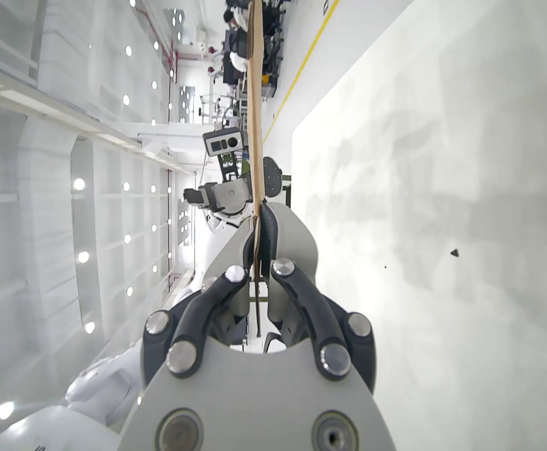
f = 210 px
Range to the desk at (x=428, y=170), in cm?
21.2 centimeters.
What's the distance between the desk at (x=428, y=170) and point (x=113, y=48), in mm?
6329 millimeters.
